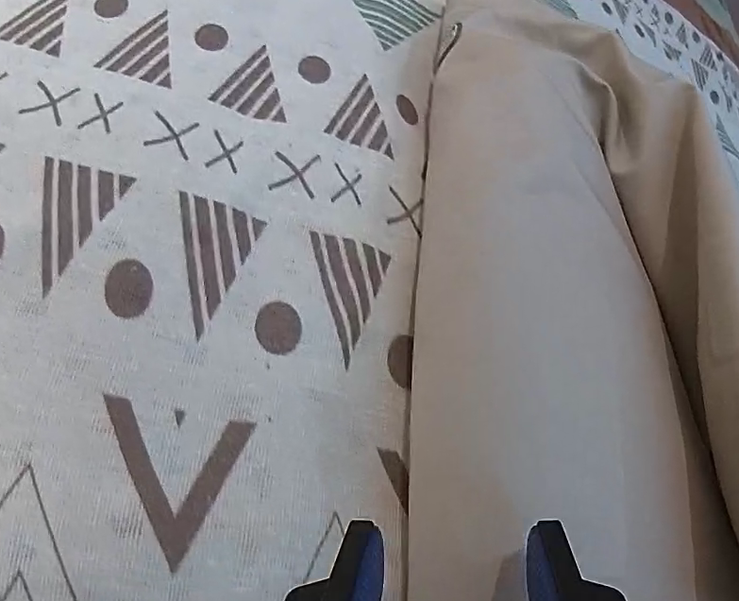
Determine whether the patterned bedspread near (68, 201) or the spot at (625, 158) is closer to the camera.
The patterned bedspread near (68, 201).
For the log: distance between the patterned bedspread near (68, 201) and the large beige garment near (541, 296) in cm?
15.0 cm.
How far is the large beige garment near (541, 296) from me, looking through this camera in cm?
18.2 cm.
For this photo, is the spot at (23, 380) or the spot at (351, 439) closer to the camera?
The spot at (23, 380).
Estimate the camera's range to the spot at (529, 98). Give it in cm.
21.6 cm.
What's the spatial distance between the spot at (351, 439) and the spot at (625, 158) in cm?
15.8 cm.
